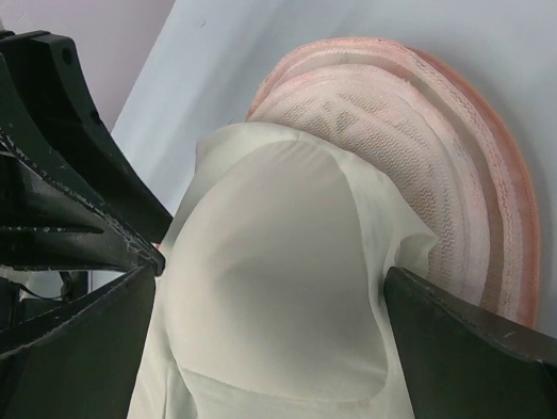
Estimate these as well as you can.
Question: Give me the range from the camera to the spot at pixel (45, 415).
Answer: Around 0.077 m.

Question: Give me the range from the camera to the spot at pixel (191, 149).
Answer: Around 0.353 m.

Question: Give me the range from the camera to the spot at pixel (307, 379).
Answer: Around 0.154 m.

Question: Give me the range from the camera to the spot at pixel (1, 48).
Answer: Around 0.189 m.

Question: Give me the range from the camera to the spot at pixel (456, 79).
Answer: Around 0.143 m.

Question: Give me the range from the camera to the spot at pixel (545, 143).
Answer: Around 0.134 m.

